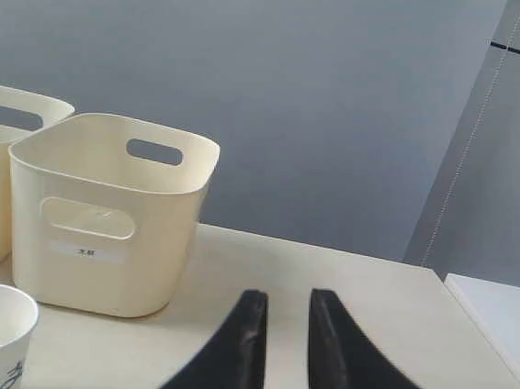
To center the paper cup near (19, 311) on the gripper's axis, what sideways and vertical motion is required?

left by 19.2cm / down by 11.6cm

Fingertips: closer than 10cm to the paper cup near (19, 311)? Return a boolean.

false

